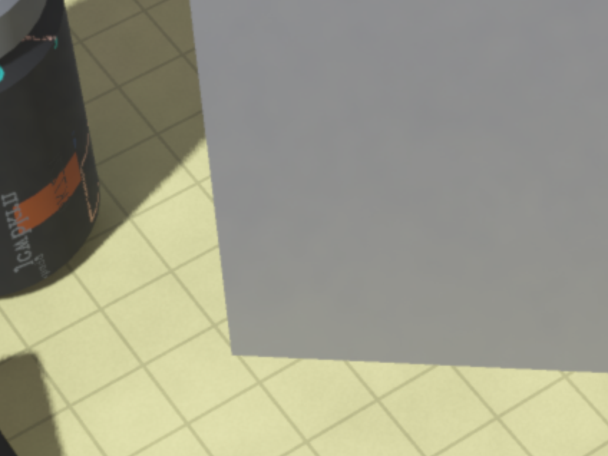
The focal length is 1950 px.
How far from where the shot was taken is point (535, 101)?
1.292ft

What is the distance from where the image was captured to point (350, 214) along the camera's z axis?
42.8 cm

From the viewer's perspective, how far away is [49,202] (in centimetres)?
46.8

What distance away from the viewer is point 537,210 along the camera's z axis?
1.383ft

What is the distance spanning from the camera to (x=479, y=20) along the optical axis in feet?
1.24

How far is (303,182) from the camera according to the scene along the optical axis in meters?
0.42

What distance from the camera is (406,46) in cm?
38.5
